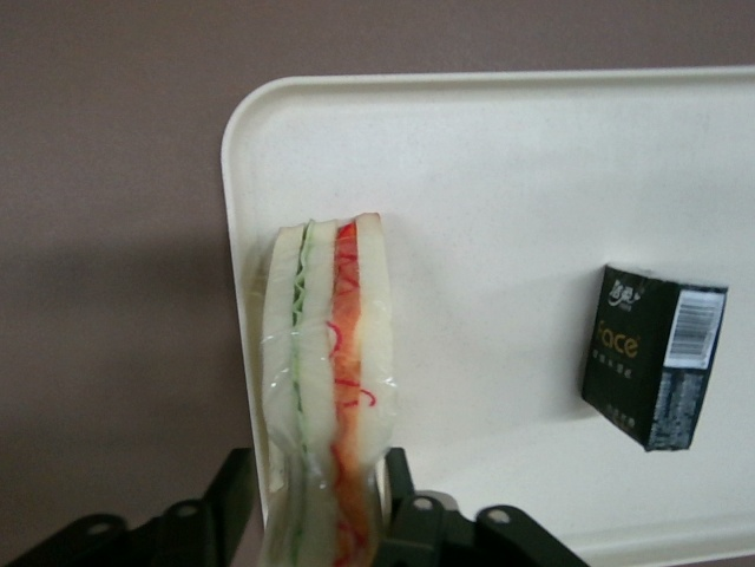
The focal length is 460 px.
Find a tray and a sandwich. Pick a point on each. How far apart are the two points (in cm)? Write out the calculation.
Tray: at (496, 213), depth ≈ 22.3 cm
Sandwich: at (328, 390), depth ≈ 14.3 cm
Difference in the image plane ≈ 10.0 cm
Depth difference = 22.3 − 14.3 = 8.0 cm
Total distance = √(difference in the image plane² + depth difference²) = √(10.0² + 8.0²) = 12.8 cm
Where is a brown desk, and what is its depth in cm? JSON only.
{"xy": [106, 236], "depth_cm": 20.8}
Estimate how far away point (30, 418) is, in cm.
21.8
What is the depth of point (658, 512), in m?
0.266
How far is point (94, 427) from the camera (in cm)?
22.3
